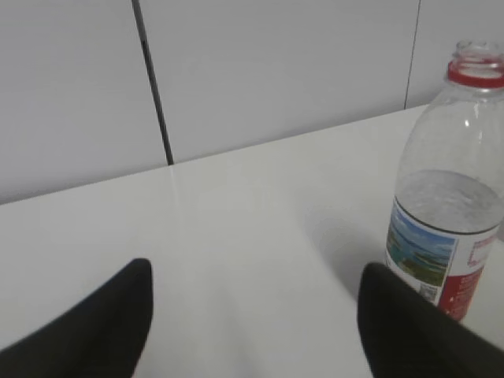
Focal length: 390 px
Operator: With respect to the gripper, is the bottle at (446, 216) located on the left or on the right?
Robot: right
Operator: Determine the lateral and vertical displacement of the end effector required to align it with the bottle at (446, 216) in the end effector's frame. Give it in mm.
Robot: 109 mm right, 28 mm down
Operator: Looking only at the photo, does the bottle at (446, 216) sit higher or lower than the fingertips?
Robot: higher
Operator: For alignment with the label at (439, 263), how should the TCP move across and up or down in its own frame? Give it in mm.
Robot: 111 mm right, 61 mm down
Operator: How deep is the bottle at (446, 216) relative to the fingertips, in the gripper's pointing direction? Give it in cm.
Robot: about 10.5 cm
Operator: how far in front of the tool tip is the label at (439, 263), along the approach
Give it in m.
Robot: about 0.106 m
